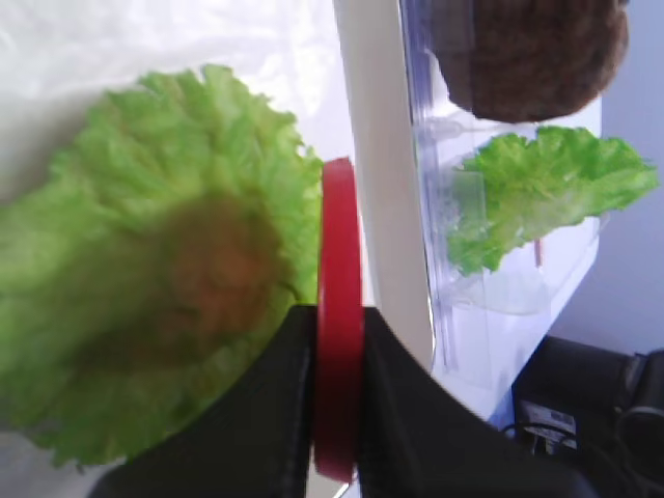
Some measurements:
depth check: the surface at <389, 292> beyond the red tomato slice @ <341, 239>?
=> Yep
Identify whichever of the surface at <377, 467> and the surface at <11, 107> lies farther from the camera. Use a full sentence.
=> Of the two, the surface at <377, 467> and the surface at <11, 107>, the farther is the surface at <11, 107>.
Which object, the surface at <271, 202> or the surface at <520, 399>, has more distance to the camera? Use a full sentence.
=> Of the surface at <271, 202> and the surface at <520, 399>, the more remote from the camera is the surface at <520, 399>.
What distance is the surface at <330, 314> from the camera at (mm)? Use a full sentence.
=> Looking through the camera, the surface at <330, 314> is about 96 millimeters away.
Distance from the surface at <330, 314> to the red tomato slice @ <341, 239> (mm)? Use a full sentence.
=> The estimated distance from the surface at <330, 314> to the red tomato slice @ <341, 239> is 16 millimeters.
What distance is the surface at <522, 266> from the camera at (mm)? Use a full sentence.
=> Along the camera's viewing axis, the surface at <522, 266> is 425 millimeters out.
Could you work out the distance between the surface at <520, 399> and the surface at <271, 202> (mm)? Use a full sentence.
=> A string stretched from the surface at <520, 399> to the surface at <271, 202> would measure 426 millimeters.
